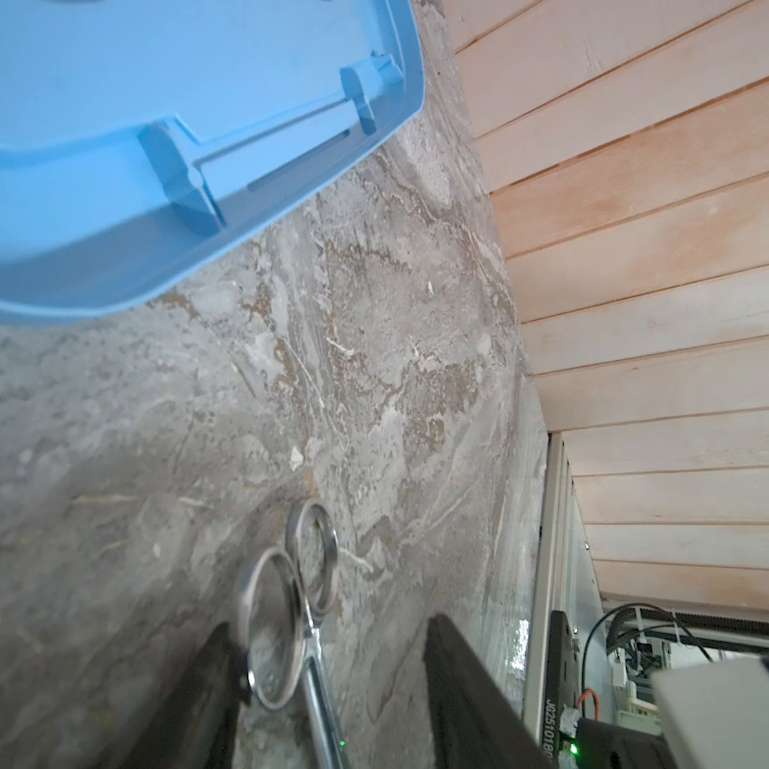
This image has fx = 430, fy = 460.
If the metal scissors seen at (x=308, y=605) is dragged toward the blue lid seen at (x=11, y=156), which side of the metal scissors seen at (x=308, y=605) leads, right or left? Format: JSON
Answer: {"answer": "left"}
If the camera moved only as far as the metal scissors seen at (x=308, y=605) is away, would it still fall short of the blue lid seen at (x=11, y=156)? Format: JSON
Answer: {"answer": "no"}
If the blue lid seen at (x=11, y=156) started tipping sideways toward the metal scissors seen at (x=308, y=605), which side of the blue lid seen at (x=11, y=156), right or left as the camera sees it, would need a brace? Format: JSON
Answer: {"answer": "right"}
